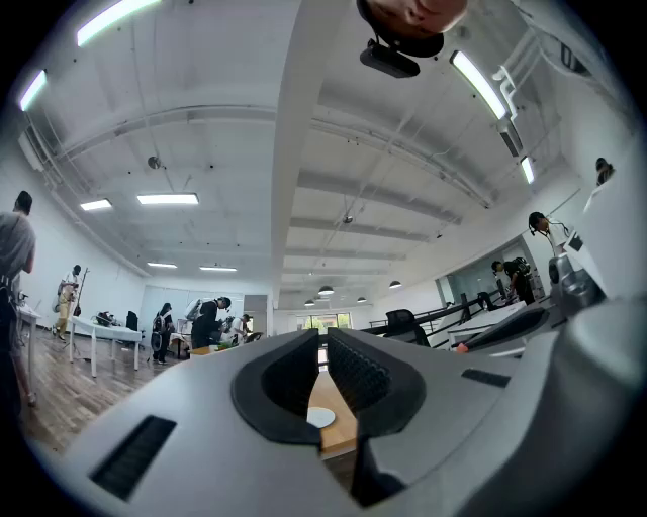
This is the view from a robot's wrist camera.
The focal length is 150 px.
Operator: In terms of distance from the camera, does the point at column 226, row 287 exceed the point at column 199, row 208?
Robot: Yes
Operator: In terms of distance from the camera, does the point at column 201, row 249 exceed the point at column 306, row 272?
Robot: No
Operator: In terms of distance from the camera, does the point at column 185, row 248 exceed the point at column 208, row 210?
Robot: Yes
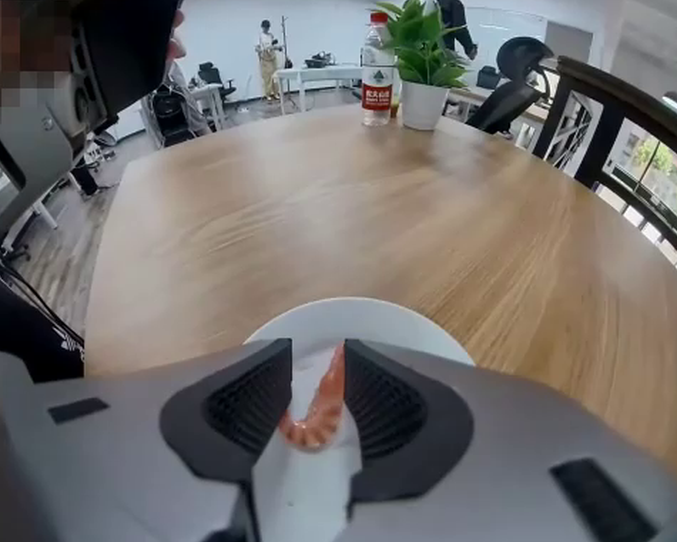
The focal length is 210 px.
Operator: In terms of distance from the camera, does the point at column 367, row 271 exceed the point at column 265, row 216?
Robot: No
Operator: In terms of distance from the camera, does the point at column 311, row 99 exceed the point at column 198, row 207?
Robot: Yes
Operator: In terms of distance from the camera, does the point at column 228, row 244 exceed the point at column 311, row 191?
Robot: No
